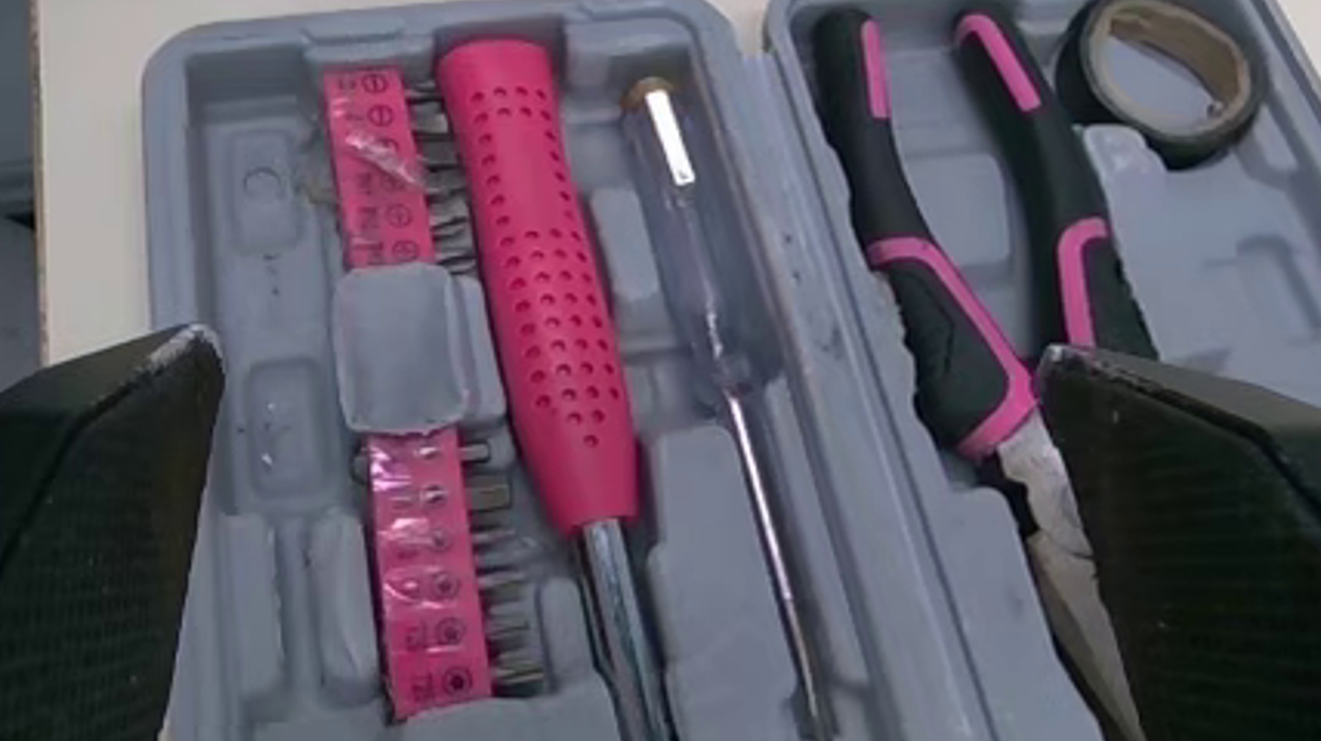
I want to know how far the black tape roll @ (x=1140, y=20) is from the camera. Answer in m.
0.273
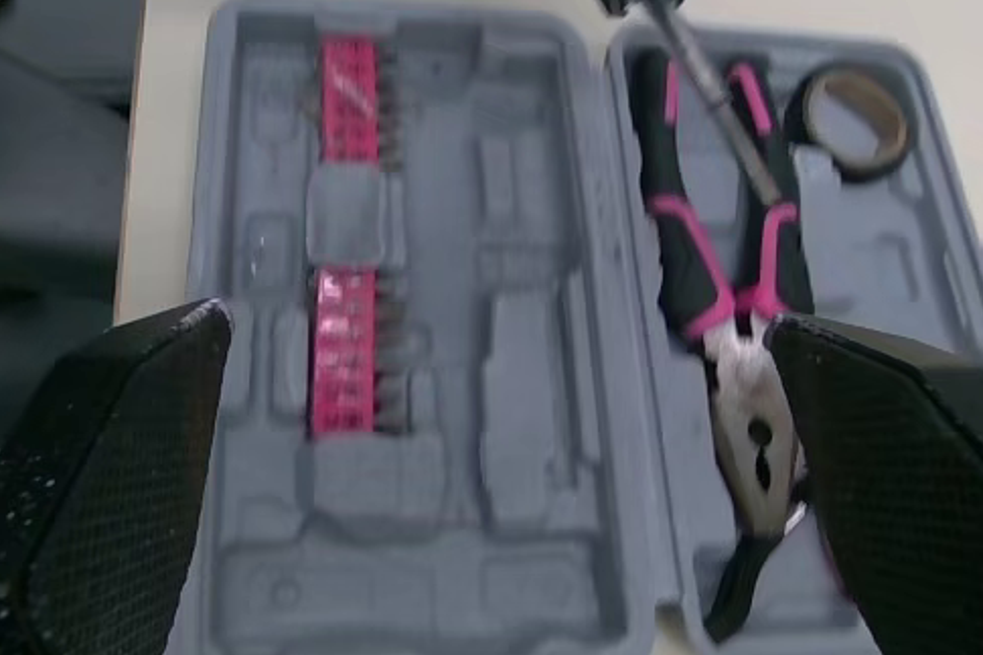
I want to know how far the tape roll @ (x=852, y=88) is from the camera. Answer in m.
0.280
